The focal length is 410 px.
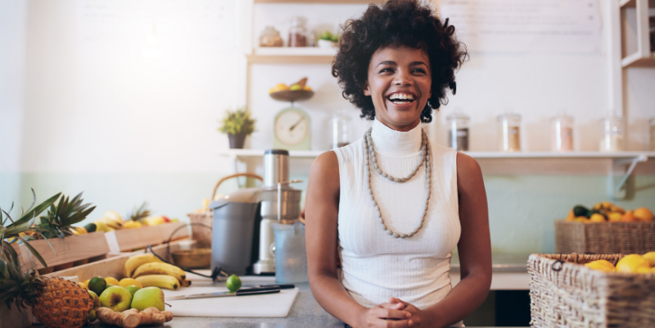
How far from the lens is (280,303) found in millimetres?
962

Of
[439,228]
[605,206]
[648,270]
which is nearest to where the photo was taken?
[648,270]

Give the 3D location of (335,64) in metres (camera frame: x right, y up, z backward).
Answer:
(0.02, 0.25, -1.04)

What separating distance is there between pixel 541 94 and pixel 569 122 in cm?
22

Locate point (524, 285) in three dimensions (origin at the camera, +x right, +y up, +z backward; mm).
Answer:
(787, -486, -1655)

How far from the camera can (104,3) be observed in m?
2.19

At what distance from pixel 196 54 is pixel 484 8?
1.51m

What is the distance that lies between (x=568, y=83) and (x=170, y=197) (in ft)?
6.96

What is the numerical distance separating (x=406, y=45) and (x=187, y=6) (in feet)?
5.48

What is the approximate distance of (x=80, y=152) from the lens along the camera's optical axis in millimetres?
2152

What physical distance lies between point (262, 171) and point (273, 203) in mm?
800

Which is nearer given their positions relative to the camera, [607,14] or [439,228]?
[439,228]

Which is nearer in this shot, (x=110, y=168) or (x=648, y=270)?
(x=648, y=270)

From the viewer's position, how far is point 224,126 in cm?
195

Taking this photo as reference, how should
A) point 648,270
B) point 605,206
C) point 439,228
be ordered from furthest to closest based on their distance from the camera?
point 605,206 > point 439,228 > point 648,270

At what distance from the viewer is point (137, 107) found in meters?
2.17

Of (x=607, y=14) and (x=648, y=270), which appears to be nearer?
(x=648, y=270)

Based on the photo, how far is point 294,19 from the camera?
203 cm

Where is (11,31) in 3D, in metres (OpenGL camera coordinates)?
(-1.64, 0.69, -2.15)

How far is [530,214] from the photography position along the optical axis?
209 cm

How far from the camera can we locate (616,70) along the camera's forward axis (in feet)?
6.80

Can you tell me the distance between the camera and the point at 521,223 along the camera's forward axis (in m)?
2.09

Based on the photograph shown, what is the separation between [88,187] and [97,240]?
1.15 meters
